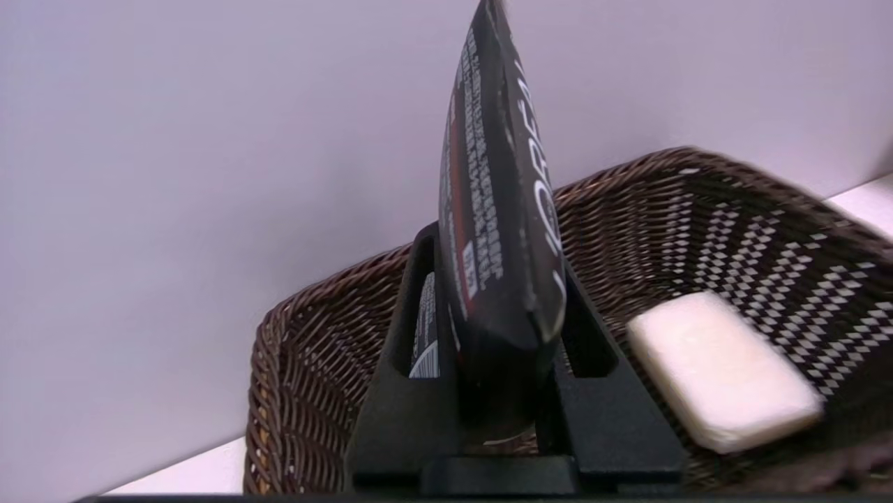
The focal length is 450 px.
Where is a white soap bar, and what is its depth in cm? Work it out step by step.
Pixel: (721, 371)
Endpoints: (672, 409), (766, 339)
Size in the image = sqrt((766 - 672)^2 + (409 - 339)^2) = 117 px
Actual size: about 6.5 cm
Depth = focal length * actual size / size in the image = 450 * 6.5 / 117 = 25.0 cm
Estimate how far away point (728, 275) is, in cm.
27.8
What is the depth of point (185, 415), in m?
0.301
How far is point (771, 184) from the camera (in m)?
0.241
